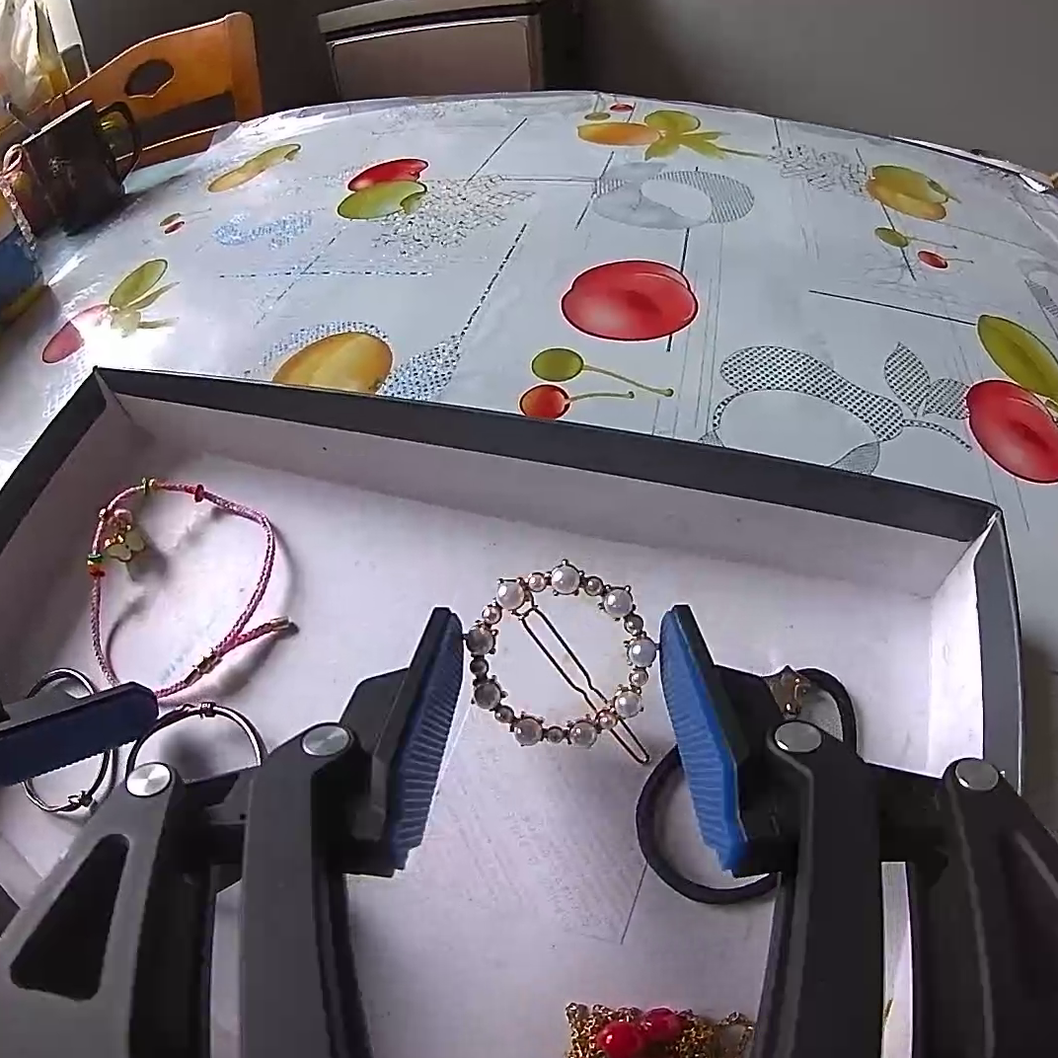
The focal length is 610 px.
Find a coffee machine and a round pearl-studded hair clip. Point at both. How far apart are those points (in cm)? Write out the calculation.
Coffee machine: pixel (478, 11), depth ≈ 75.4 cm
Round pearl-studded hair clip: pixel (516, 595), depth ≈ 13.0 cm
Difference across the image ≈ 78.0 cm
Depth difference = 75.4 − 13.0 = 62.4 cm
Distance = √(difference across the image² + depth difference²) = √(78.0² + 62.4²) = 99.9 cm
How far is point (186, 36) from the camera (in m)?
0.48
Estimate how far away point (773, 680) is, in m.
0.13
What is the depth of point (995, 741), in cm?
9.1
